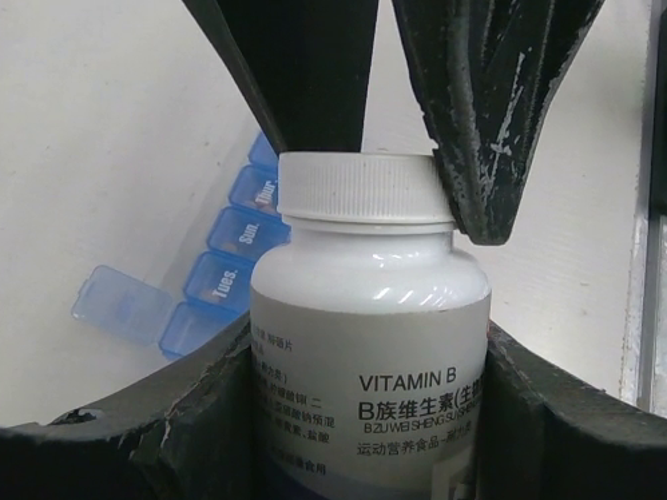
1. Roughly how far is the point at (241, 368) from the point at (548, 12) in the actual scene?
About 3.3 inches.
2. Give me the range from the camera to the point at (241, 368).
About 4.1 inches.
3. How far is the point at (273, 71) located from the point at (243, 483)?
About 3.3 inches.
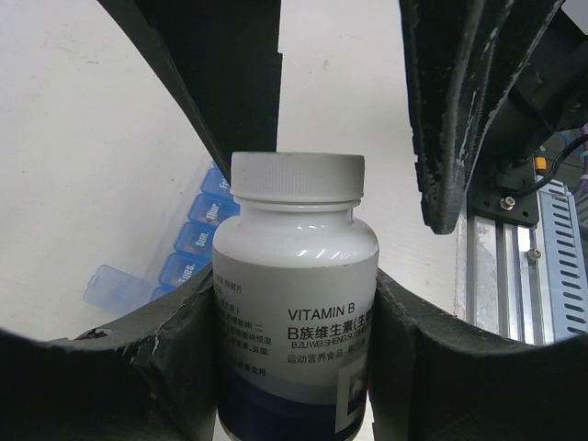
4. Roughly how far is the point at (118, 142) from the point at (486, 264) in the actual scene?
About 14.5 inches.
5. Give me the range from the camera to the point at (442, 267).
About 12.7 inches.
6. How far is the point at (454, 45) located from the point at (410, 67)?
About 0.3 inches.
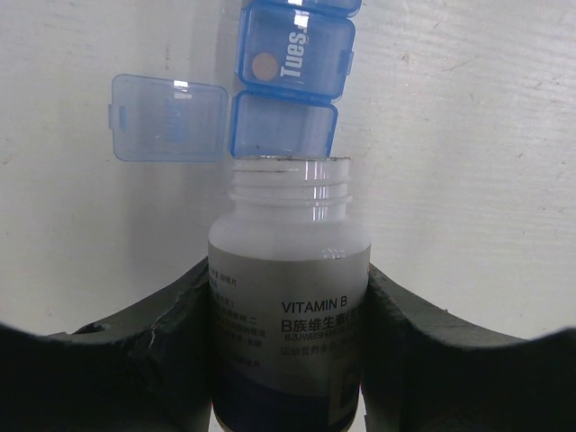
7. Roughly how far is the point at (138, 38) from the point at (342, 391) in the actual scene?
About 5.7 inches.
8. Give me the range from the camera to the point at (127, 324).
About 2.9 inches.
9. How far is the point at (71, 313) located from the point at (540, 229)?
About 9.9 inches.
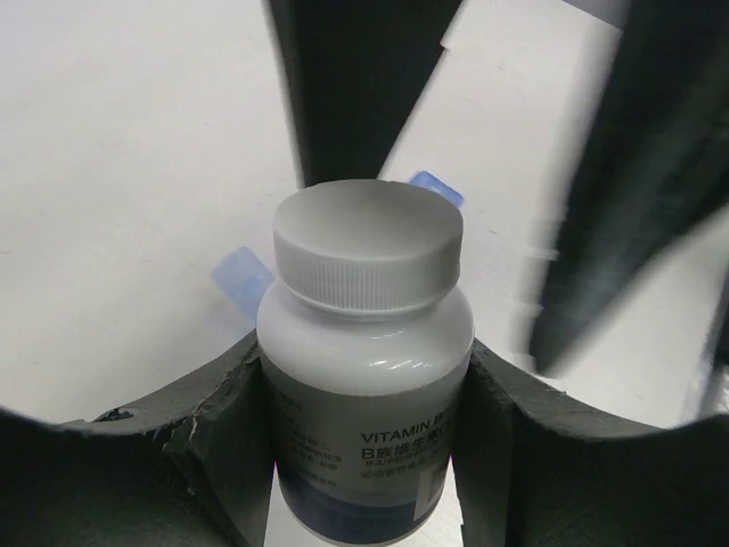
10. Roughly how far is the point at (658, 367) from the point at (408, 303) in the actual scene?
About 11.7 inches.
11. Give me the range from the camera to the point at (245, 163).
About 13.5 inches.
12. How far is the point at (245, 163) located from the point at (346, 98)?
About 10.3 inches.
